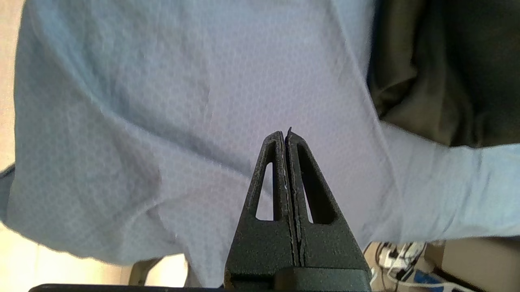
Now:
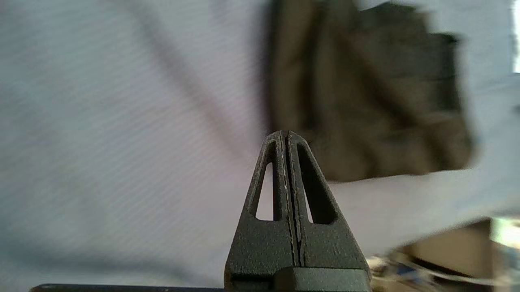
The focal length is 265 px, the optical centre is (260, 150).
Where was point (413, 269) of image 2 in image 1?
[432, 278]
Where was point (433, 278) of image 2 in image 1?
[450, 290]
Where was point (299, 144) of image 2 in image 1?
on the gripper
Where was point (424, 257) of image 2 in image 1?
[444, 268]
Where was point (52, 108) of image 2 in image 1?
out of view
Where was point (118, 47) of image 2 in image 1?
out of view
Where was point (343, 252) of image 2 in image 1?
on the gripper
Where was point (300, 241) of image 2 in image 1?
on the gripper
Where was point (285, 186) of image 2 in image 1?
on the gripper
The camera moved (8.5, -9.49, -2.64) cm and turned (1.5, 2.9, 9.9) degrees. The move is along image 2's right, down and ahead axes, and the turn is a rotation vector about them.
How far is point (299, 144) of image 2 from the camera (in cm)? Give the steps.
Same point in image 1: it moves with the camera, so can't triangulate
Estimated depth ≈ 11.2 cm
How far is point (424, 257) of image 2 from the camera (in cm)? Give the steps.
Same point in image 1: (444, 268)
Lens distortion: small
Without the rotation = (444, 268) rotated by (-1.5, -2.9, -9.9) degrees = (444, 240)
Disparity in x = 444 - 424 = 20 px
Pixels from centre = 444 - 260 = 184 px
Depth = (focal length × move right - pixels from centre × move ahead) / disparity = (265 × 8.5 - 184 × (-2.64)) / 20 = (2252.5 - (-485.76)) / 20 = 2738.26 / 20 = 136.9 cm
